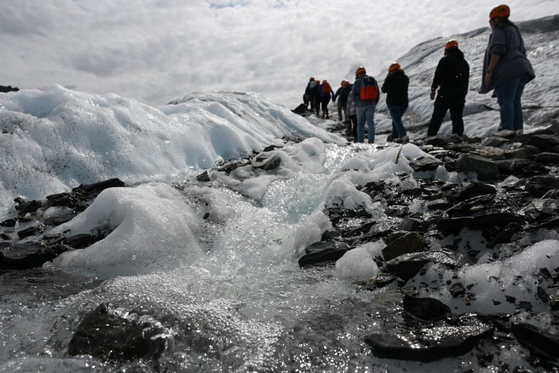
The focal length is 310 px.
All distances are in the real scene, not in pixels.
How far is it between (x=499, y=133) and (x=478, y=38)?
20821 mm

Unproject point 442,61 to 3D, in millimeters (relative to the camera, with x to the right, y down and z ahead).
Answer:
(3489, -2678, 6555)

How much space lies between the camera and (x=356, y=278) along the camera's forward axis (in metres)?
2.48

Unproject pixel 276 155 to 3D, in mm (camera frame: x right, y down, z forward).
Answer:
(-71, -640, 6371)

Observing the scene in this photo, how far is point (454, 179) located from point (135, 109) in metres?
6.83

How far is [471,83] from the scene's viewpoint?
15.8 metres

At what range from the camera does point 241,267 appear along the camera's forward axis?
115 inches

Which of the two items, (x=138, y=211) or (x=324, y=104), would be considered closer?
(x=138, y=211)

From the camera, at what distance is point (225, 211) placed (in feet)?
13.4

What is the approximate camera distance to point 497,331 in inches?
66.3

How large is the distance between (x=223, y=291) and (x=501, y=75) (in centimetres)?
656

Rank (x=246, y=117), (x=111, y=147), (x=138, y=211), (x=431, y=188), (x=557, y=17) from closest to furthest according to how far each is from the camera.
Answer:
(x=138, y=211)
(x=431, y=188)
(x=111, y=147)
(x=246, y=117)
(x=557, y=17)

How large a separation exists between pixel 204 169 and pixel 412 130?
35.5ft

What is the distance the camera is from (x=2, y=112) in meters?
5.67

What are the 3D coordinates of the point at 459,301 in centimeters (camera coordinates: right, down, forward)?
(115, 73, 196)

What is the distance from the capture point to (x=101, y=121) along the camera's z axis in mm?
6406

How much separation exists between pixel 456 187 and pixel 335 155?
371 centimetres

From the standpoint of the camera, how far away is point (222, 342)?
184 cm

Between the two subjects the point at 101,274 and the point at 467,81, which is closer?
the point at 101,274

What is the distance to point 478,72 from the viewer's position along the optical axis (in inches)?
653

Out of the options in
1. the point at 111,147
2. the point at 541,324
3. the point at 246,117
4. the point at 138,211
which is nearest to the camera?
the point at 541,324

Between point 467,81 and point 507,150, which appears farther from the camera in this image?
point 467,81

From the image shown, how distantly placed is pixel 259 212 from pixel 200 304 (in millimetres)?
2089
